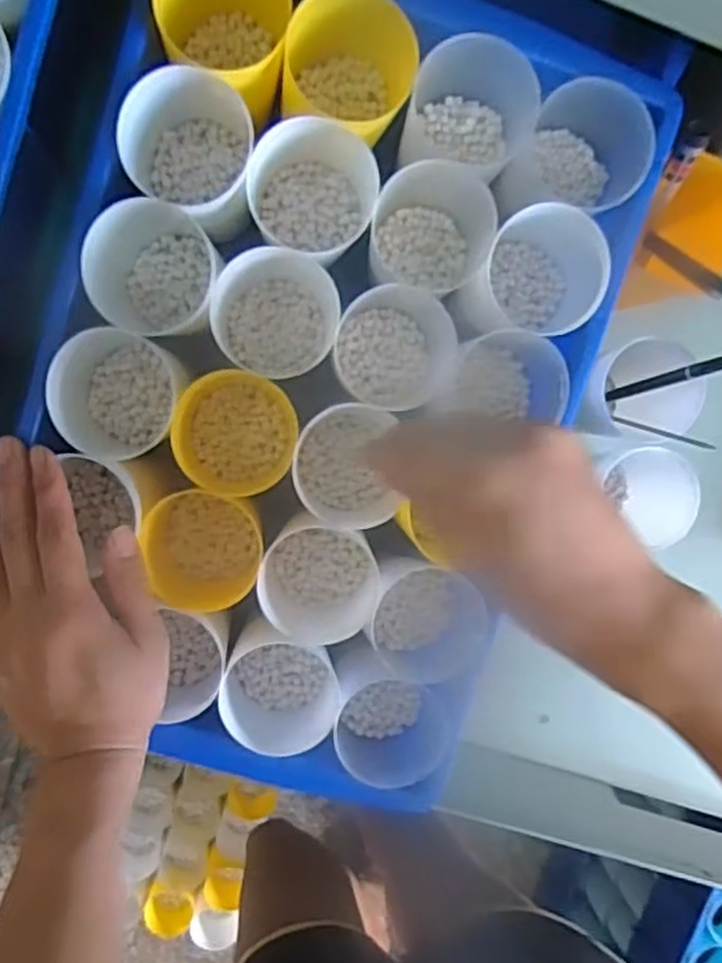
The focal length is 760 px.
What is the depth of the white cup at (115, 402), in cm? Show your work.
Endpoints: (45, 383), (186, 383)
True size ~ 7.5 cm
Size in the image = 186 - 45 = 141 px
Distance from the camera = focal length * true size / size in the image = 760 * 7.5 / 141 = 40.4 cm
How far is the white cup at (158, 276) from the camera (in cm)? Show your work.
Endpoints: (149, 199), (150, 338)
True size ~ 7.3 cm
Size in the image = sqrt((150 - 149)**2 + (338 - 199)**2) = 139 px
Distance from the camera = focal length * true size / size in the image = 760 * 7.3 / 139 = 39.9 cm
